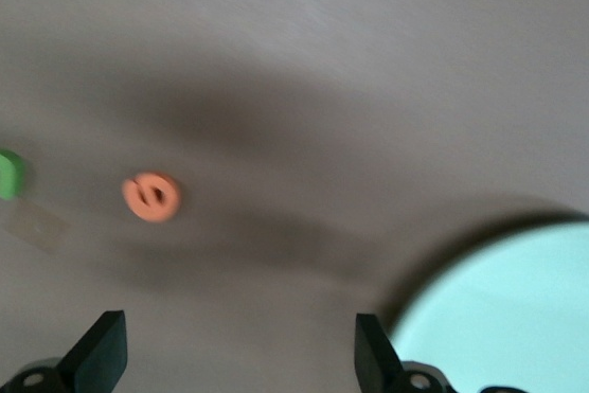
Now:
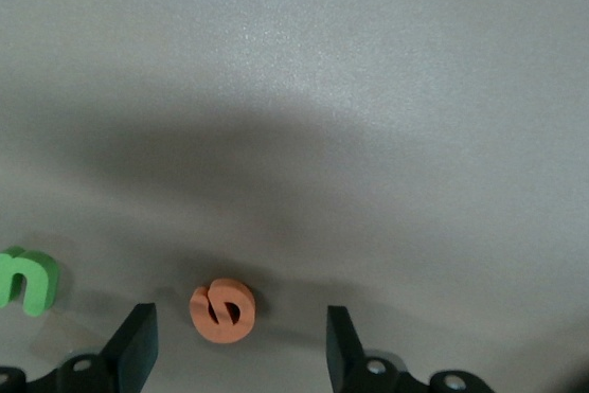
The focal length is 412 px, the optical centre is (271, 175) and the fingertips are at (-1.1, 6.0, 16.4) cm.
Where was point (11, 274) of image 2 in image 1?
out of view
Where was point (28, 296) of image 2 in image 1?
[0, 184]
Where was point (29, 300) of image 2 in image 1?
[1, 187]
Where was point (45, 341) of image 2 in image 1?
[16, 221]
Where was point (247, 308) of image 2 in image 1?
[169, 194]
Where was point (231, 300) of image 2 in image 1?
[157, 186]
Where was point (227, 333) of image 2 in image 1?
[152, 211]
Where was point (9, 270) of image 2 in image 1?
out of view
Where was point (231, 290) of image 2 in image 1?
[158, 179]
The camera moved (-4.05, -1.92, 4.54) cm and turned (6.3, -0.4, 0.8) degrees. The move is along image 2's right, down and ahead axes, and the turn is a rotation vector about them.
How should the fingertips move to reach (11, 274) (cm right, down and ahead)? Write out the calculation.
Same point in image 1: out of view, so can't triangulate
Depth by eye ≈ 15.8 cm
Right of the camera ≈ -10.1 cm
Down from the camera ≈ 3.9 cm
Offset = (right, down, depth) - fingertips = (-10.1, 3.9, 15.8) - (-1.1, 6.0, 16.4) = (-9.0, -2.1, -0.6) cm
Between the fingers? no
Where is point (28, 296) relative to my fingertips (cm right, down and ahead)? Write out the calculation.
Same point in image 1: (0, 184)
Lens distortion: small
Without the rotation = (0, 184) rotated by (-6.3, 0.4, -0.8) degrees = (2, 233)
Shift in y = 233 - 296 = -63 px
Pixels from centre = 233 - 175 = 58 px
Depth = (focal length · move down - pixels from centre · move ahead) / shift = (412 · (-1.92) - 58 · 4.54) / (-63) = (-791.04 - 263.32) / (-63) = -1054.36 / (-63) = 16.7 cm
Right of the camera ≈ -10.0 cm
Down from the camera ≈ 5.0 cm
Offset = (right, down, depth) - fingertips = (-10.0, 5.0, 16.7) - (-1.1, 6.0, 16.4) = (-8.9, -1.0, 0.3) cm
Between the fingers? no
